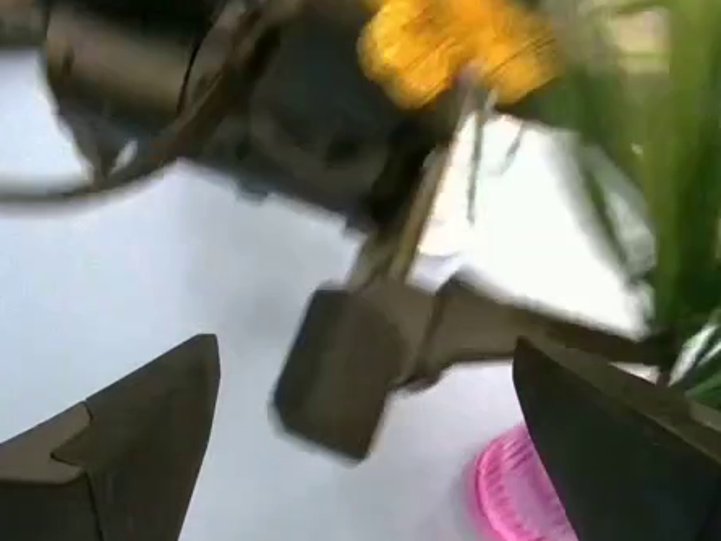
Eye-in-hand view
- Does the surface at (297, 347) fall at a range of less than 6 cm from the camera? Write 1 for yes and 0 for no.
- 0
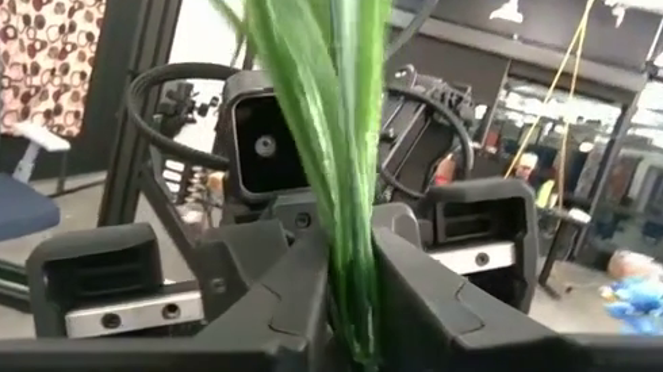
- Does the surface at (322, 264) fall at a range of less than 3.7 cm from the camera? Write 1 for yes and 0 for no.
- 0
